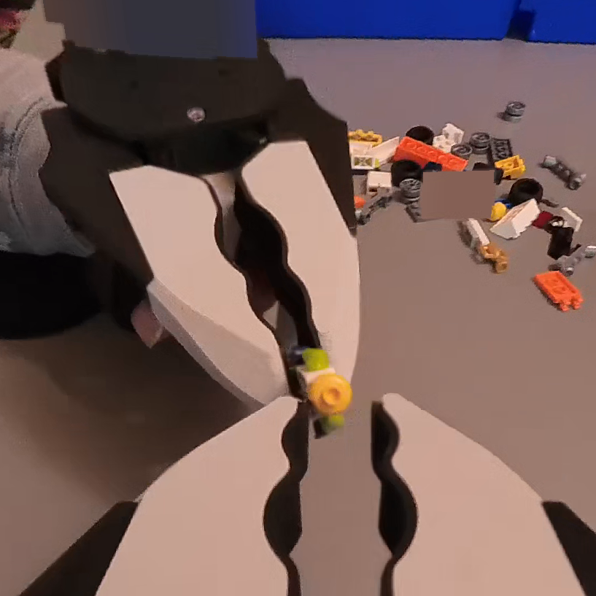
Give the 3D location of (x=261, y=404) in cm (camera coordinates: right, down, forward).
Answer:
(-1.0, 3.1, 16.3)

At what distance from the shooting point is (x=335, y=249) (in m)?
0.19

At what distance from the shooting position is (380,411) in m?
0.12

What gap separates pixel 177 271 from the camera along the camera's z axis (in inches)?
6.94

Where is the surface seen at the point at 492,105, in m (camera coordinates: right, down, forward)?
(0.159, -0.145, 0.512)

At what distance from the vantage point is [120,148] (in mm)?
203

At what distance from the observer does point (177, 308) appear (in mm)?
171

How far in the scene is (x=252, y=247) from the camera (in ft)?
0.74

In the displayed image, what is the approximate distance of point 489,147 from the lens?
0.46 m

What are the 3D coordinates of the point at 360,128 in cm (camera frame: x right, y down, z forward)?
(5.0, -11.7, 48.0)

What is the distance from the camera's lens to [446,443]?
0.342ft

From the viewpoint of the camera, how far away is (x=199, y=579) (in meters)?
0.07
